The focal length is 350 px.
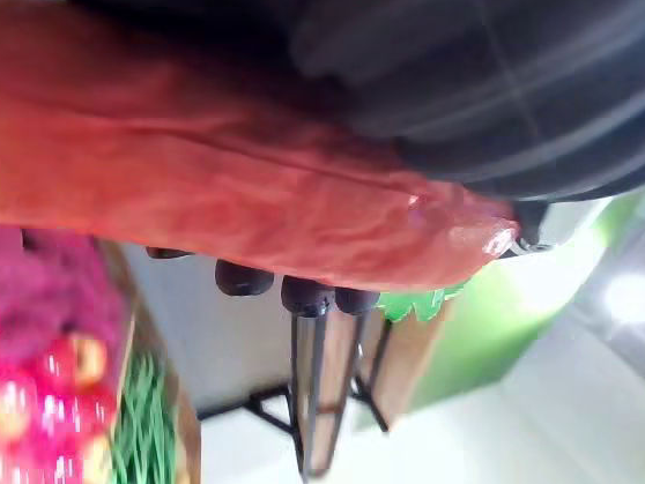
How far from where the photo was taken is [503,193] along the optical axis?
0.084 m

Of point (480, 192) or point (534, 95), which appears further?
point (480, 192)

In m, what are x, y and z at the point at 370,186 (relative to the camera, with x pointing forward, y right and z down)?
(0.086, 0.012, -0.013)

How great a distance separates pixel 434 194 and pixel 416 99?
0.113ft

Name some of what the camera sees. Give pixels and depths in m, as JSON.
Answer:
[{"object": "carrot", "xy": [213, 178], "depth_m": 0.078}]

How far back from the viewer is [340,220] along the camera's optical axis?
0.090 metres

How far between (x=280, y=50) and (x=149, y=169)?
36 mm

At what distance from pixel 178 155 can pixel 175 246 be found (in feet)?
0.087

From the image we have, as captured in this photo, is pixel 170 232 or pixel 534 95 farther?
pixel 170 232

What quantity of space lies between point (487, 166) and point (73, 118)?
82 millimetres

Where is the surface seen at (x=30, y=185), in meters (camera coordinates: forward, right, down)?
(0.073, -0.060, -0.012)

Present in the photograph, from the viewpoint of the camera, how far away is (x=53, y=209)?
7.8 centimetres

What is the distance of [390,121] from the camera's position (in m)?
0.071

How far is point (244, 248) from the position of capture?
9.3cm

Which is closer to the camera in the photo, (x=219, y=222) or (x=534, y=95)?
(x=534, y=95)

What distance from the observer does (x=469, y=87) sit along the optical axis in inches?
2.41

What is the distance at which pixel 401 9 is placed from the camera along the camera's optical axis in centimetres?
5.5

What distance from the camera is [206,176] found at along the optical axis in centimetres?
7.7
